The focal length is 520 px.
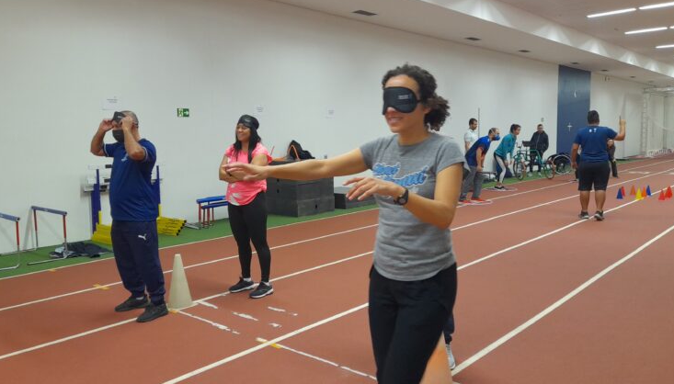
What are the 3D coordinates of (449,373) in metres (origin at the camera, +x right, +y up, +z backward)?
(0.70, -1.14, -3.26)

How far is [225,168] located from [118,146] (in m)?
2.51

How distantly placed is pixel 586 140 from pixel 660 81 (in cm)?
2600

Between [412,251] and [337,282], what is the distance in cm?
367

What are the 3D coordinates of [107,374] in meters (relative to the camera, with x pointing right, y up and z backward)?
(-1.59, -1.26, -3.55)

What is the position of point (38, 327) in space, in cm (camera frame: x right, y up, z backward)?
(-259, -118, -446)

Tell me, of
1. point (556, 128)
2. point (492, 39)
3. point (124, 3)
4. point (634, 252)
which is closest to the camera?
point (634, 252)

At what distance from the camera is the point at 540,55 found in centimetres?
1922

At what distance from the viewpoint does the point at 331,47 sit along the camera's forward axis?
12077 mm

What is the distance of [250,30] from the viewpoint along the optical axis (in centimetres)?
1026

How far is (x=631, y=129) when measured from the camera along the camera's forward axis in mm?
30037

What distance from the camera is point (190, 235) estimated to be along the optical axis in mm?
8472

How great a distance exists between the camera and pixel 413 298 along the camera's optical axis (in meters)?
2.07

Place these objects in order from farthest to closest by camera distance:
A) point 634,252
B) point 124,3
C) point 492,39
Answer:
point 492,39 → point 124,3 → point 634,252

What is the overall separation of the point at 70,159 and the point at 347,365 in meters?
6.17

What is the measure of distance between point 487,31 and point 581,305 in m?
11.2

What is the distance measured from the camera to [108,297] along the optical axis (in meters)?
5.28

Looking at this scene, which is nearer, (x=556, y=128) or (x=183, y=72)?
(x=183, y=72)

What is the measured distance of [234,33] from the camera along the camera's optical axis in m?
9.97

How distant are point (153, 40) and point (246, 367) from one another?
6.88m

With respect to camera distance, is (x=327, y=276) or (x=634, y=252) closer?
(x=327, y=276)

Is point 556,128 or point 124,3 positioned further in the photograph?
point 556,128

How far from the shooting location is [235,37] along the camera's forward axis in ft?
32.8
